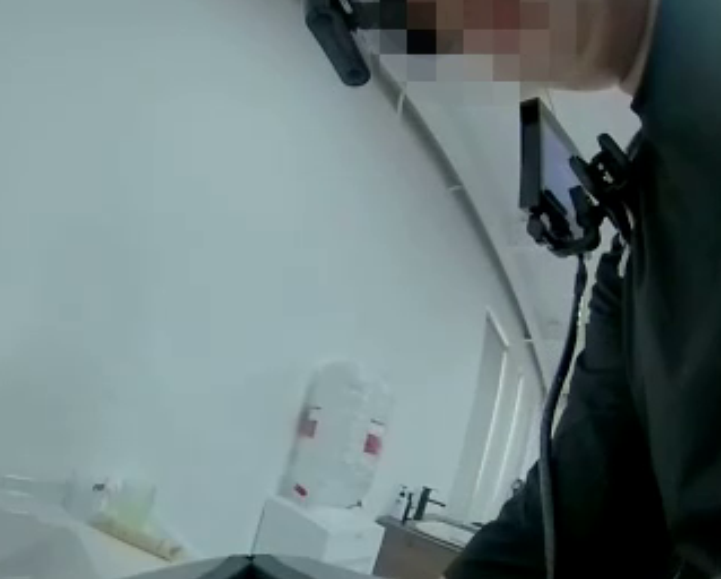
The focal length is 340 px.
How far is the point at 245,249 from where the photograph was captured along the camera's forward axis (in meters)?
0.966

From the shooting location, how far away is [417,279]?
1815 mm

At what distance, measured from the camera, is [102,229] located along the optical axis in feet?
2.067

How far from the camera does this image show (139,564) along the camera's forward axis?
384mm

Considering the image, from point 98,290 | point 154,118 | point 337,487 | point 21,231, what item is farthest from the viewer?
point 337,487

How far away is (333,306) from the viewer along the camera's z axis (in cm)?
127.6

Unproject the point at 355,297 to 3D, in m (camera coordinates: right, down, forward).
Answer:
(-0.017, 0.030, 1.390)

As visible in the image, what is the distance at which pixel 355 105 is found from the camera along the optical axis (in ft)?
5.095

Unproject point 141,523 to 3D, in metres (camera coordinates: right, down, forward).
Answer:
(-0.449, 0.487, 0.502)

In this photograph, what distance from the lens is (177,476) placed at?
0.696 meters

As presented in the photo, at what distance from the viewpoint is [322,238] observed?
1256mm

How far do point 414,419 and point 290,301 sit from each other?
1.030m

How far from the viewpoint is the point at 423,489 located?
182.6 cm

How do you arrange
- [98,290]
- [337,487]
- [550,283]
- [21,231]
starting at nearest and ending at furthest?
[21,231], [98,290], [337,487], [550,283]

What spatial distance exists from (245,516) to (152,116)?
1200mm

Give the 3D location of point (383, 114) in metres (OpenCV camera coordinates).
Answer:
(0.139, -0.856, 1.742)

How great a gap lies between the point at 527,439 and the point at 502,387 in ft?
3.936

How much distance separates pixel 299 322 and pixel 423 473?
51.09 inches

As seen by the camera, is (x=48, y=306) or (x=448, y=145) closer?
(x=48, y=306)

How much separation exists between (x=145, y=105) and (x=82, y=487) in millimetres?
931

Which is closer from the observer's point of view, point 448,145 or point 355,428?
point 355,428

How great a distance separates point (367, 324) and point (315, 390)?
1.245 ft

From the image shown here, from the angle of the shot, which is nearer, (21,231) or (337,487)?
(21,231)
